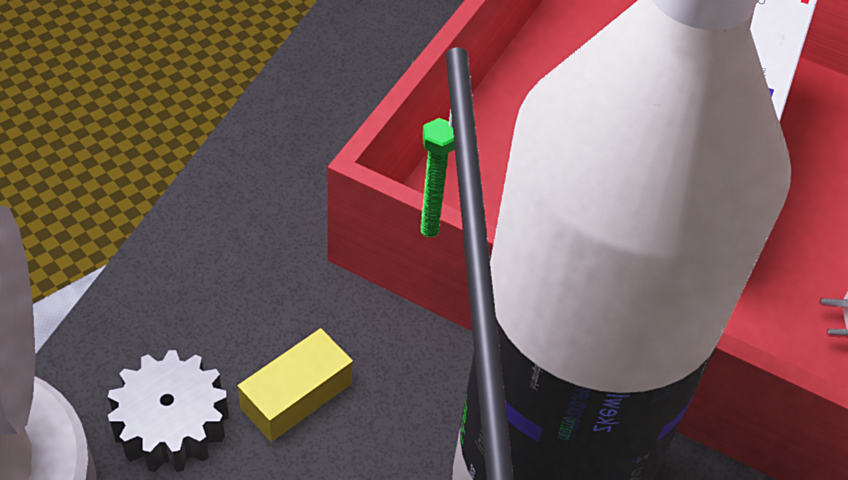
How far is the block @ (295, 384) from where the picture was taken, in centimetres?
55.9
Between point (708, 381) and the bolt @ (436, 173), which is further from where the shot was taken?
point (708, 381)
In three-dimensional space, how far apart are the bolt @ (436, 173) and the block @ (295, 384), in centimetres?
28.8
From where the camera is, is point (606, 173) the more distant one compared to the gear @ (168, 411)? Write 1 for yes and 0 for no.
0
i need the depth for point (390, 216)
[centimetres]
57.5
